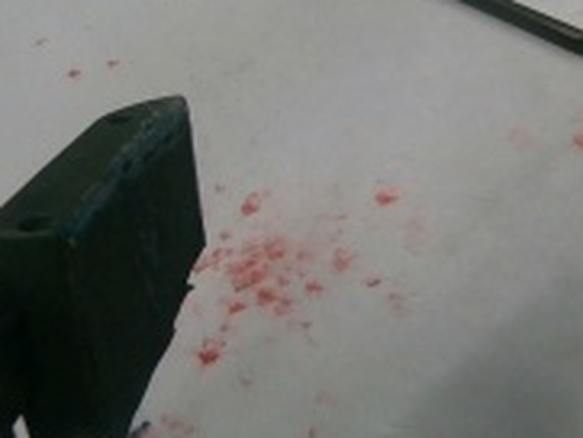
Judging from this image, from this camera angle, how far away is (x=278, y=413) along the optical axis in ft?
0.450

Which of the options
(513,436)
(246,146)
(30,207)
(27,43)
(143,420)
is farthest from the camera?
(27,43)

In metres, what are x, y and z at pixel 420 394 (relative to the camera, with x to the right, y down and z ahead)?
(0.024, 0.033, 0.130)

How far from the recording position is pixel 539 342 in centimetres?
12.7

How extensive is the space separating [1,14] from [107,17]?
0.043 metres

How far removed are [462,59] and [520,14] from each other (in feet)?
0.061

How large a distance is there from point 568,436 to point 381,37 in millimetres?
112

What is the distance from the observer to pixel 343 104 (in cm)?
17.4

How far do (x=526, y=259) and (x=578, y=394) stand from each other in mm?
29

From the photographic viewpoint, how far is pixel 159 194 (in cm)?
9.7

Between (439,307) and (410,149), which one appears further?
(410,149)

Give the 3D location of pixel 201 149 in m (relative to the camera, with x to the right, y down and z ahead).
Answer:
(-0.022, -0.018, 0.181)

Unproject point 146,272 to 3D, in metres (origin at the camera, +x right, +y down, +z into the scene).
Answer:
(-0.018, 0.007, 0.092)

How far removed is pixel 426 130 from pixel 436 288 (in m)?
0.042

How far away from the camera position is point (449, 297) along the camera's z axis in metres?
0.138

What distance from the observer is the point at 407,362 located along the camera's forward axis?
0.439 ft

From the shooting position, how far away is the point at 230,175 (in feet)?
0.570

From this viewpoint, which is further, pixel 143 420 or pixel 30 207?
pixel 143 420

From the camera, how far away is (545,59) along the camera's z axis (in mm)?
162

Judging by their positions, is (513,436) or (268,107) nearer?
(513,436)

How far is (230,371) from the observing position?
0.477 ft

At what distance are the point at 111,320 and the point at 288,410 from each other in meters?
0.063

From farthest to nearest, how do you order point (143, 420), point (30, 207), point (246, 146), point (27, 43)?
1. point (27, 43)
2. point (246, 146)
3. point (143, 420)
4. point (30, 207)
